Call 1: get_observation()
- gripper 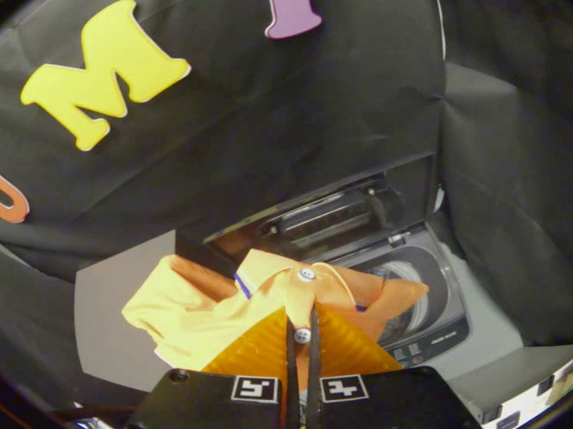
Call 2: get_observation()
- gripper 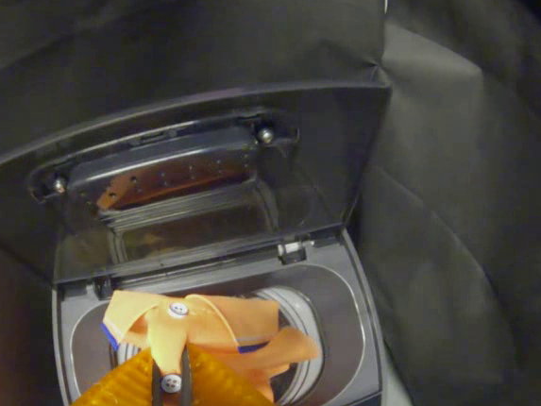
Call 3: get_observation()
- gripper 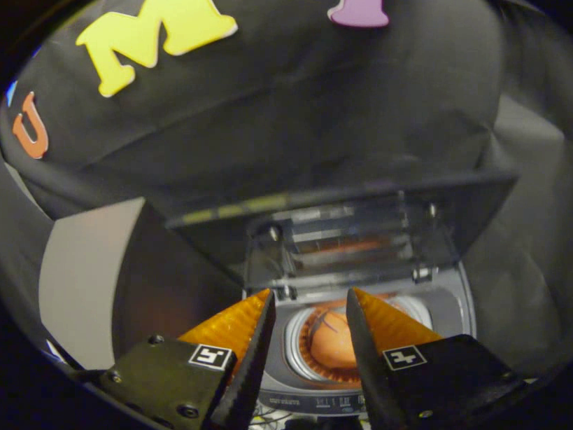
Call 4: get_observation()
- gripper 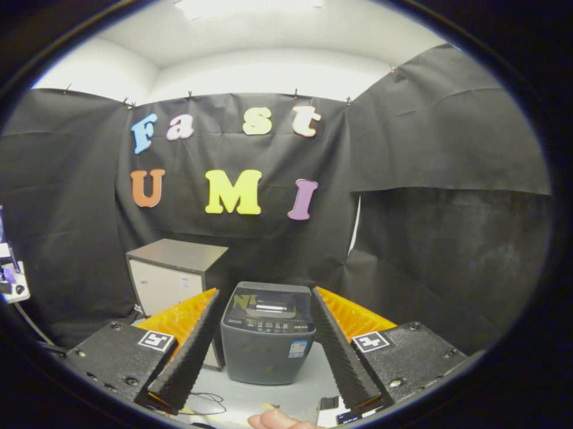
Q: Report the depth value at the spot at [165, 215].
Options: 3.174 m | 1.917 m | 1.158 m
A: 1.158 m
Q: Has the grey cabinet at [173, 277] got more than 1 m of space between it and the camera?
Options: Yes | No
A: No
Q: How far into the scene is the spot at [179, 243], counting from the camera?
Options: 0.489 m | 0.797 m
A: 0.797 m
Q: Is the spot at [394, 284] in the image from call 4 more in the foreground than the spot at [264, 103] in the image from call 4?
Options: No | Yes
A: Yes
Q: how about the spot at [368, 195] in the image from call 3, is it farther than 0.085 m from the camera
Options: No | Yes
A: Yes
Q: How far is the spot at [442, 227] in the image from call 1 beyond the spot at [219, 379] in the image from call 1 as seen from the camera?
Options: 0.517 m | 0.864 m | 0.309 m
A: 0.864 m
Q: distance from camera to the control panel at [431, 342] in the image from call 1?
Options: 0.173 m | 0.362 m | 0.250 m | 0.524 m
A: 0.362 m
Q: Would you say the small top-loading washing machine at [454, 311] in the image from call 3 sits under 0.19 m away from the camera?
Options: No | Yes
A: No
